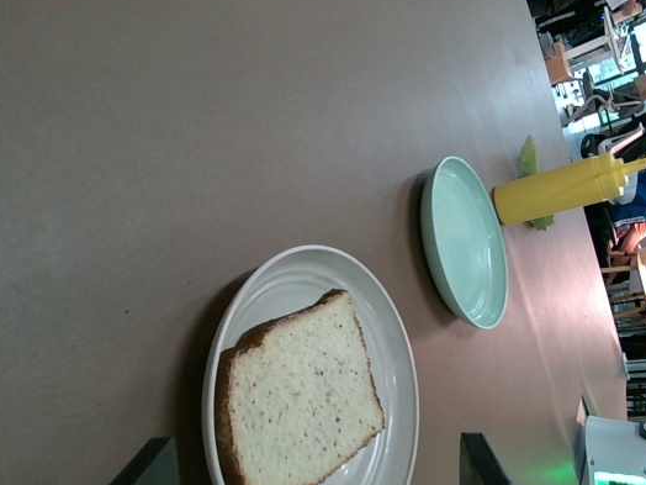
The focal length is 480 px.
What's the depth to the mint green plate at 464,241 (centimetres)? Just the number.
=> 57.4
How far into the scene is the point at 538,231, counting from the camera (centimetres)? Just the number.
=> 89.4
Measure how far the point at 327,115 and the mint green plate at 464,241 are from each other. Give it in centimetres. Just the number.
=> 25.6
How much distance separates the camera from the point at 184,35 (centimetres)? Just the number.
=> 31.0
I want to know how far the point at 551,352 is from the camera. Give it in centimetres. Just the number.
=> 79.8
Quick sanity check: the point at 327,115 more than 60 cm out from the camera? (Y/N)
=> N.
